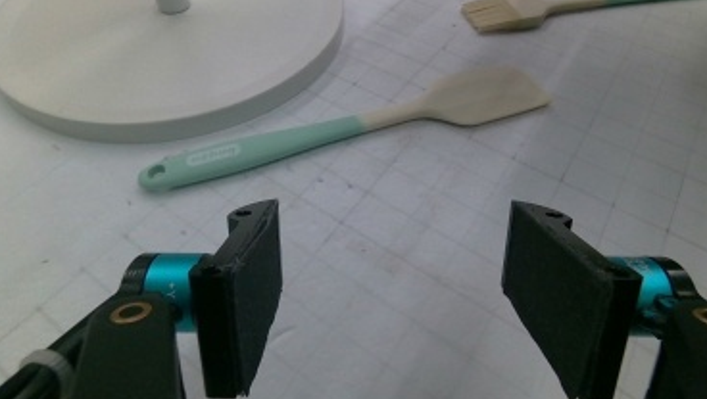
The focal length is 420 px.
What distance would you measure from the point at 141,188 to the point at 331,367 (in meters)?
0.12

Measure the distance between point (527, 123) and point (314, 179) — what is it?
0.12m

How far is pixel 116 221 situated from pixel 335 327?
0.11 m

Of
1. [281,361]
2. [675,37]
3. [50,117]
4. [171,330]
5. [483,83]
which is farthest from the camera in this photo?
[675,37]

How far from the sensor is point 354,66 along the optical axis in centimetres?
24.3

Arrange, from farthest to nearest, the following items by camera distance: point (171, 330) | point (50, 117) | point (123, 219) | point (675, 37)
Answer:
point (675, 37)
point (50, 117)
point (123, 219)
point (171, 330)

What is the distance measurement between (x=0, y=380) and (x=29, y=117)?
13.4 centimetres

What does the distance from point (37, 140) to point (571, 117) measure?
272 mm

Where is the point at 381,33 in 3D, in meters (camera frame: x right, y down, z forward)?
(0.017, -0.104, 0.263)

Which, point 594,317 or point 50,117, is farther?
point 50,117

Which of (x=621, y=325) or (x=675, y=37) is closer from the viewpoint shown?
(x=621, y=325)

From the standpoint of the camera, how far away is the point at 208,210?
0.18 metres

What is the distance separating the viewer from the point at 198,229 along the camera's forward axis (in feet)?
0.58

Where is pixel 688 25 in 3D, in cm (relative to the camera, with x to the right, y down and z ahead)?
(21.9, -11.4, 27.4)

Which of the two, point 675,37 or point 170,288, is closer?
point 170,288

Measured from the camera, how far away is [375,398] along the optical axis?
13.9cm

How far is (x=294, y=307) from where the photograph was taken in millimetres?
157

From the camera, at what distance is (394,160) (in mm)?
202

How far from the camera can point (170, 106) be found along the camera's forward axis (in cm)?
20.5

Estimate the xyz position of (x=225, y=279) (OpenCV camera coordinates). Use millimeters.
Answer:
(-22, 14, 71)

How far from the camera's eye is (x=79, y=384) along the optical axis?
52 mm

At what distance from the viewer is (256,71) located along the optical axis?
22.3 cm

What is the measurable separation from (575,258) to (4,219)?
21.7cm
